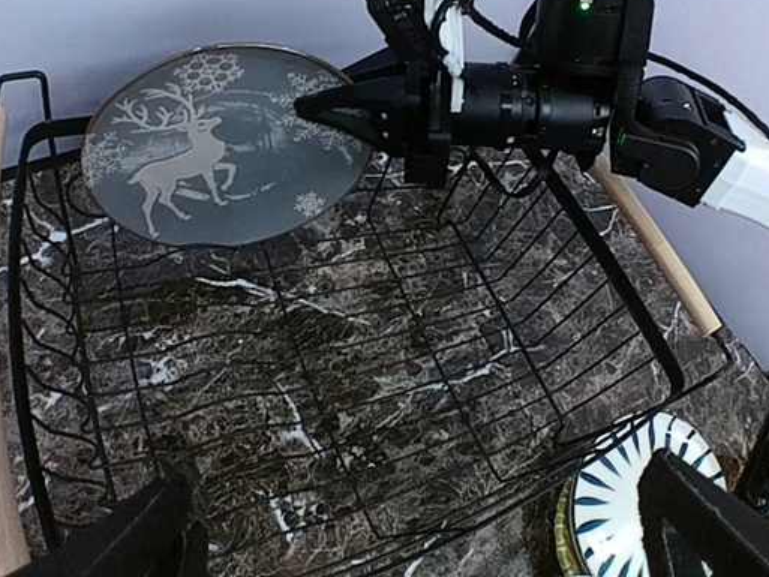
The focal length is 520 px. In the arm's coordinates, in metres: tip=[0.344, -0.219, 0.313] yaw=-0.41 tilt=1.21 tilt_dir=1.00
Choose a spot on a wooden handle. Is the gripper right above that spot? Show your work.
Wooden handle: pixel (633, 210)
Going straight down, the gripper lands at: (254, 567)
Gap right in the picture ≈ 0.239 m
Gap up in the picture ≈ 0.258 m
Picture right, in the arm's axes = (cos(yaw), sin(yaw)) = (cos(-0.41), sin(-0.41)) = (0.917, -0.399)
Picture up, in the arm's axes = (-sin(yaw), cos(yaw)) = (0.399, 0.917)
Move = gap right · picture right + gap up · picture up = 0.239 · (0.917, -0.399) + 0.258 · (0.399, 0.917) = (0.322, 0.141) m
Target = tip + move = (0.344, -0.219) + (0.322, 0.141) = (0.666, -0.078) m
Distance to move = √(0.322² + 0.141²) = 0.352 m
Lined up (within 0.02 m)? 0.352 ≥ 0.02, so no
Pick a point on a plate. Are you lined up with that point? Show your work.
Plate: pixel (201, 156)
Going straight down, the gripper lands at: (254, 567)
Gap right in the picture ≈ -0.096 m
Gap up in the picture ≈ 0.242 m
Picture right, in the arm's axes = (cos(yaw), sin(yaw)) = (cos(-0.41), sin(-0.41)) = (0.917, -0.399)
Picture up, in the arm's axes = (-sin(yaw), cos(yaw)) = (0.399, 0.917)
Move = gap right · picture right + gap up · picture up = -0.096 · (0.917, -0.399) + 0.242 · (0.399, 0.917) = (0.009, 0.260) m
Target = tip + move = (0.344, -0.219) + (0.009, 0.260) = (0.353, 0.041) m
Distance to move = √(0.009² + 0.260²) = 0.260 m
Lined up (within 0.02 m)? 0.260 ≥ 0.02, so no
